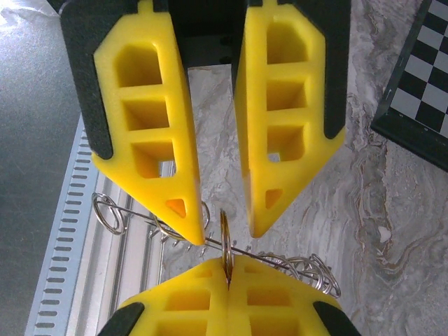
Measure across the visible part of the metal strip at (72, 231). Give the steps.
Physical size ≈ 3.8 cm
Endpoints: (52, 226), (84, 234)
Size in the image = √((84 − 52)² + (234 − 226)²) = 33 px
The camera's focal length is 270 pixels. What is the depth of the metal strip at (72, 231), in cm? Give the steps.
Distance from the camera = focal length × physical size ÷ size in the image = 270 × 3.8 ÷ 33 = 31.1 cm
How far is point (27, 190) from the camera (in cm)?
32.8
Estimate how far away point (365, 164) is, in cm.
40.1
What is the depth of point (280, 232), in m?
0.350
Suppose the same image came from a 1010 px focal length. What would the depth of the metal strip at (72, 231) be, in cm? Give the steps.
Distance from the camera = focal length × physical size ÷ size in the image = 1010 × 3.8 ÷ 33 = 116.3 cm
